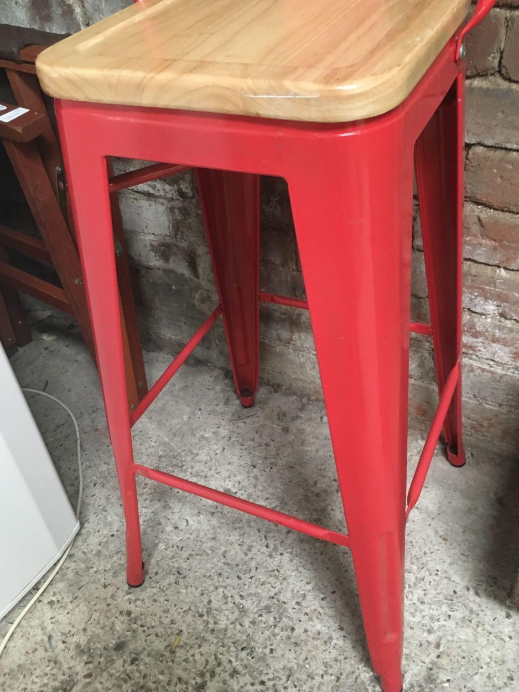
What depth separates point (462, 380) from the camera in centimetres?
114

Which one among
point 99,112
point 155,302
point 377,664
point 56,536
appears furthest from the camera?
point 155,302

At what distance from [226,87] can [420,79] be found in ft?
0.59

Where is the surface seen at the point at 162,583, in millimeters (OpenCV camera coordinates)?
(-175, 429, 1061)

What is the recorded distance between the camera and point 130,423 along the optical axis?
84cm

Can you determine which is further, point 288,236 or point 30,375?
point 30,375

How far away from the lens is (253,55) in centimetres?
53

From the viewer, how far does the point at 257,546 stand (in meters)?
1.10

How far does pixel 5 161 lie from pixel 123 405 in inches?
38.1

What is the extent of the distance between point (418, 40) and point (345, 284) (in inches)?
8.8

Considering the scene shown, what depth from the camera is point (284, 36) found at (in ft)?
1.88

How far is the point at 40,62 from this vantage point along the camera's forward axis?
1.91ft

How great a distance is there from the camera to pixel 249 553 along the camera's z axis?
1088 millimetres

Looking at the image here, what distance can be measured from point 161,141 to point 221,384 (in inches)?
37.1

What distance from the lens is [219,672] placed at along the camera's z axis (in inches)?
36.7

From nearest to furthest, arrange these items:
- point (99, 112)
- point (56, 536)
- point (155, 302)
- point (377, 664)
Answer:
point (99, 112)
point (377, 664)
point (56, 536)
point (155, 302)

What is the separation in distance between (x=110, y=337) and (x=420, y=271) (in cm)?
58

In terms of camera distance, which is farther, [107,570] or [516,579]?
[107,570]

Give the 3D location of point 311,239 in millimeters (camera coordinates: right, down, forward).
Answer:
(48, -97, 534)

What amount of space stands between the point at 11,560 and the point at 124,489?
0.91 feet

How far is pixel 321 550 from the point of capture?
3.53 ft

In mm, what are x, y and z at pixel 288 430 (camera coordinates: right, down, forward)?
(65, 189, 1320)

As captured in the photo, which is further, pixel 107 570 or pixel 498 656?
pixel 107 570
